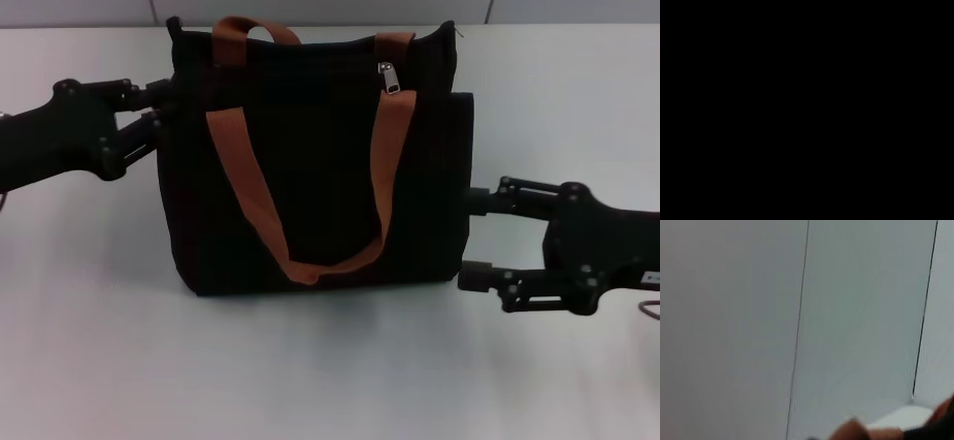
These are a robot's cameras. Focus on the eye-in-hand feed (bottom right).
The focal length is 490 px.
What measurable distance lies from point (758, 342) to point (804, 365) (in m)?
0.105

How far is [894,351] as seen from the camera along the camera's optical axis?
84.5 centimetres

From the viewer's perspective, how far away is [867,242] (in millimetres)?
689

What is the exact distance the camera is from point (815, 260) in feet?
1.952

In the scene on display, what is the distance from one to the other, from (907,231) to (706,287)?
438mm

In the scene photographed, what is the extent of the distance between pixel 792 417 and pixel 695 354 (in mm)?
199

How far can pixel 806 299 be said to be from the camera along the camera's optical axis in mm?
596

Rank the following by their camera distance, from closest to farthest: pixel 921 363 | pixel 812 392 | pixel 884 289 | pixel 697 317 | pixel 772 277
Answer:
pixel 697 317 < pixel 772 277 < pixel 812 392 < pixel 884 289 < pixel 921 363

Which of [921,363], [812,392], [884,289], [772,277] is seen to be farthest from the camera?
[921,363]

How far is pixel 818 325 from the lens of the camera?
0.628 metres

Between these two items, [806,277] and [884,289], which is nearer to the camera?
[806,277]

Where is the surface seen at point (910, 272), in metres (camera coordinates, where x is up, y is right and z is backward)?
(0.098, 0.177, -0.833)

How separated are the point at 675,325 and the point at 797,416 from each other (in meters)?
0.249

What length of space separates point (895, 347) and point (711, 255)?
46.8 centimetres

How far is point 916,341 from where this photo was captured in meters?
0.916

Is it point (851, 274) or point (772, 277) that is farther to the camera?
point (851, 274)

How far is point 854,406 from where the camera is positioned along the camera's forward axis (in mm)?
758

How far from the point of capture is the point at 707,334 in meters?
0.473

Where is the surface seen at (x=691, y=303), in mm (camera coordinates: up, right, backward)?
(24, -104, -449)

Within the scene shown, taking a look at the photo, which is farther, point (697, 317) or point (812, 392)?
point (812, 392)

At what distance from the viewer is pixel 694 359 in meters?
0.466

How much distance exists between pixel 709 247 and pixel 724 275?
0.112 feet

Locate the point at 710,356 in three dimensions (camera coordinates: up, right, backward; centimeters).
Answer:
(-2.6, -9.3, -48.3)
